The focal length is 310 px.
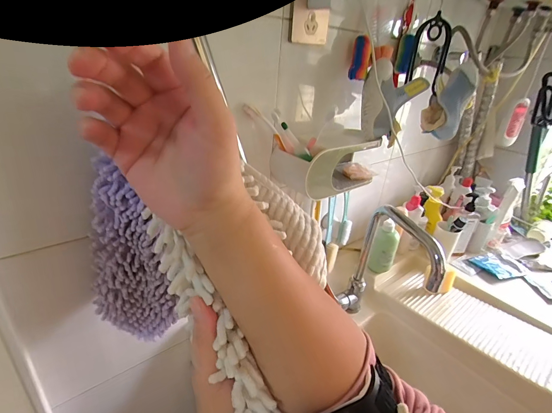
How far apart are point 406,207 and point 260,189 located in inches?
29.58

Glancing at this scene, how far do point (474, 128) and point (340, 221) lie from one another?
0.691m

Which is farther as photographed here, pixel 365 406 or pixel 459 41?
pixel 459 41

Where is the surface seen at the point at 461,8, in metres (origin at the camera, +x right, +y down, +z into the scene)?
(0.499, -0.535, 0.820)

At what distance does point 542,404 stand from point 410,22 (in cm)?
81.3

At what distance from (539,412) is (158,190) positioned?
0.801 metres

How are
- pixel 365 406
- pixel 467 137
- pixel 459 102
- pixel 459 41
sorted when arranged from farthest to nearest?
1. pixel 467 137
2. pixel 459 41
3. pixel 459 102
4. pixel 365 406

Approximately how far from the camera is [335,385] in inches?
7.78

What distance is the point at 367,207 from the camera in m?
0.938

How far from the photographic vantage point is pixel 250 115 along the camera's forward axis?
0.508 metres

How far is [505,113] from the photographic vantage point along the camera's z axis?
3.109 ft

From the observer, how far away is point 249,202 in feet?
0.692

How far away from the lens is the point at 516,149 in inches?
40.12

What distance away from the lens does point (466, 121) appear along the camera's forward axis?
1015mm

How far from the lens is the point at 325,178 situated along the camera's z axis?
55.3cm

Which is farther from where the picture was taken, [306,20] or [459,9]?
[459,9]

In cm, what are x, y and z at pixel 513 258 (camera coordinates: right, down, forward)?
(76.7, 16.7, 98.4)

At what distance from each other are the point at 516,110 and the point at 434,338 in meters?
0.714

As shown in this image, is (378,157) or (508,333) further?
(378,157)

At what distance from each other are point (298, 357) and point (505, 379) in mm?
670

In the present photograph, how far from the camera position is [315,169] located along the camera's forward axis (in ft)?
1.705

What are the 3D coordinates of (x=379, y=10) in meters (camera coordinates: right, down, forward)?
(0.200, -0.380, 0.592)

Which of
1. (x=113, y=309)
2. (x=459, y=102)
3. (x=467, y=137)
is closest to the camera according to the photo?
(x=113, y=309)
